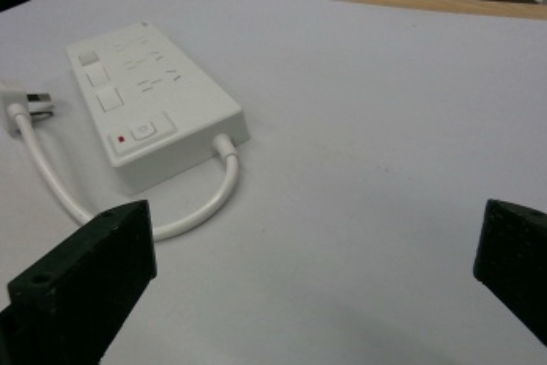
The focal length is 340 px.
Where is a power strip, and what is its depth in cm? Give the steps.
Pixel: (161, 109)
Edge pixels: (95, 123), (202, 71)
Apparent size = √((202 − 95)² + (123 − 71)²) = 119 px
True size ≈ 8.4 cm
Distance from the camera = focal length × true size / apparent size = 340 × 8.4 / 119 = 24.0 cm
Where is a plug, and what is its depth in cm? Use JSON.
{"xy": [13, 98], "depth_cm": 25.4}
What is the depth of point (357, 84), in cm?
26.8
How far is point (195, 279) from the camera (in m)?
0.165
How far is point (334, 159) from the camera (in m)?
0.211
